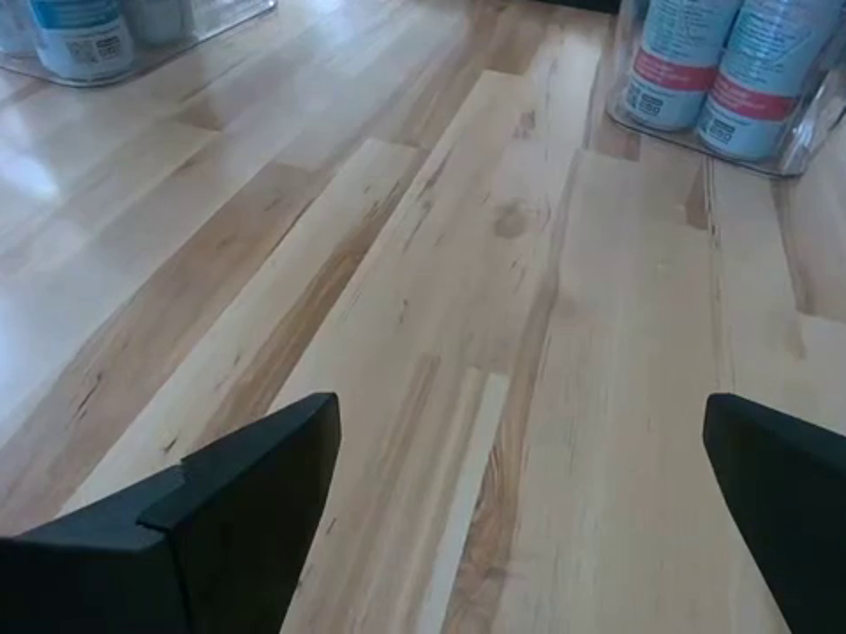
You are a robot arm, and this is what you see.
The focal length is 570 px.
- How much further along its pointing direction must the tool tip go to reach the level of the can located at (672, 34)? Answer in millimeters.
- The can located at (672, 34): 316 millimeters.
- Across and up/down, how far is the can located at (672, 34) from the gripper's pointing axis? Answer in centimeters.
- The sideways and vertical offset from the gripper's axis to the can located at (672, 34) is 11.6 centimeters to the right and 10.6 centimeters up.
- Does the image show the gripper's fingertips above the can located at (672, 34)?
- No.
